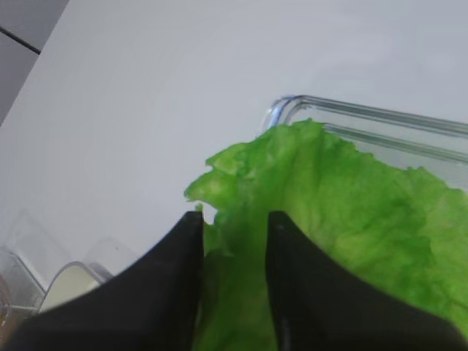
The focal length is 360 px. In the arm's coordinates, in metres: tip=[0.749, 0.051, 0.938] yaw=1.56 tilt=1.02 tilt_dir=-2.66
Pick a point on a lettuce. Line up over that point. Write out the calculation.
Lettuce: pixel (344, 220)
Where the gripper would land: (234, 237)
Error right in the picture ≈ 0.024 m
Error up in the picture ≈ 0.012 m
Picture right, in the arm's axes = (cos(yaw), sin(yaw)) = (cos(1.56), sin(1.56)) = (0.011, 1.000)
Picture up, in the arm's axes = (-sin(yaw), cos(yaw)) = (-1.000, 0.011)
Move = error right × picture right + error up × picture up = 0.024 × (0.011, 1.000) + 0.012 × (-1.000, 0.011) = (-0.012, 0.024) m
Goal = tip + move = (0.749, 0.051) + (-0.012, 0.024) = (0.737, 0.075) m
Distance to move = √((-0.012)² + 0.024²) = 0.027 m
Lined up before the move (within 0.02 m)? 0.027 ≥ 0.02, so no
